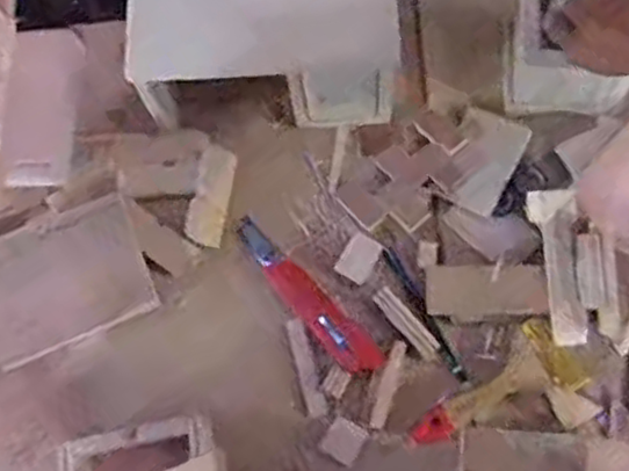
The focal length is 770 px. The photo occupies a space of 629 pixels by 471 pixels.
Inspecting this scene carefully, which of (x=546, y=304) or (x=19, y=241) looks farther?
(x=19, y=241)

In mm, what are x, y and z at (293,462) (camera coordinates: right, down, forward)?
(-16, 187, 655)

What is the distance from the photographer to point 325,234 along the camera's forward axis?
70.8cm

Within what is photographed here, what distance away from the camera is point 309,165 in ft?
2.402

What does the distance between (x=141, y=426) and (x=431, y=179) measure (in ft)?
1.066

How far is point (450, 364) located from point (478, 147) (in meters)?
0.200

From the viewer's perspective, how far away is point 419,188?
707 millimetres

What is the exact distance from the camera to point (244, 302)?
2.290 ft

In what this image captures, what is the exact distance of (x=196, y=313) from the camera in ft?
2.282

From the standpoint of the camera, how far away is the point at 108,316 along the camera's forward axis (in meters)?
0.696

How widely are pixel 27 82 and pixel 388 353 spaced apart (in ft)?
1.360

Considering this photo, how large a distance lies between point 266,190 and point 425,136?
0.159 m

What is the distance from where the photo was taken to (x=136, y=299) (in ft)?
2.293

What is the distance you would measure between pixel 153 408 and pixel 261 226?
7.08 inches

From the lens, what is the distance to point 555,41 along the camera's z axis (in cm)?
61.9

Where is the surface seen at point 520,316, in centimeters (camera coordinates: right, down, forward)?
(18.0, 7.1, 65.8)

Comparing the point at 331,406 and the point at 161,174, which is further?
the point at 161,174

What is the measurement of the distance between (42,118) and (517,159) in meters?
0.440

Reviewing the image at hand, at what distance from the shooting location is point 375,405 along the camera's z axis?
25.93 inches

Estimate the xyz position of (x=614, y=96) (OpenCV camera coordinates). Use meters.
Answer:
(0.276, -0.127, 0.671)

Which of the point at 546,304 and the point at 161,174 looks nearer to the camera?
the point at 546,304
